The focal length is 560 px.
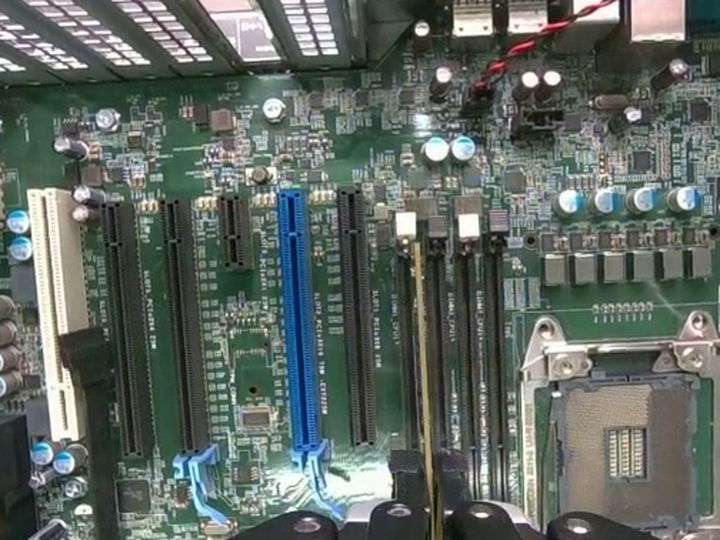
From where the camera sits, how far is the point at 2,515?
0.192 metres

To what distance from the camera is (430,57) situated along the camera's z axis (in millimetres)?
199

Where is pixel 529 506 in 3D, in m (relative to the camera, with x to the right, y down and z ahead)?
(0.062, 0.087, 0.199)

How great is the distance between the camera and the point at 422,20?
19.2 centimetres

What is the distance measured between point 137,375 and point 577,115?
0.181 meters

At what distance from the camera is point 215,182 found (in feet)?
0.671

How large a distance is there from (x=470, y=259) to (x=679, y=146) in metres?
0.085

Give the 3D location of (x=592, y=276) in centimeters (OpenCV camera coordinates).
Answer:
(8.1, 0.2, 19.2)

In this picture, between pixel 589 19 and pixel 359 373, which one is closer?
pixel 589 19

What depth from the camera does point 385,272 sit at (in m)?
0.201

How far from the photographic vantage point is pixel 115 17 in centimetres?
15.6

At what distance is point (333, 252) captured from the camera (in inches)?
7.97

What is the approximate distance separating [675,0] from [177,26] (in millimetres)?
146

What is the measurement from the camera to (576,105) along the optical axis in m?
0.197

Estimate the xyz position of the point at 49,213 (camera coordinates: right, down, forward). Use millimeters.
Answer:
(-103, -18, 192)

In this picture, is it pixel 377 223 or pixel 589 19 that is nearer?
pixel 589 19

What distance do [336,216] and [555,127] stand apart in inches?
3.16

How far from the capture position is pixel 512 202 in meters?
0.199

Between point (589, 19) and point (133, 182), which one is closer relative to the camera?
point (589, 19)

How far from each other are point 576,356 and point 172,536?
163mm
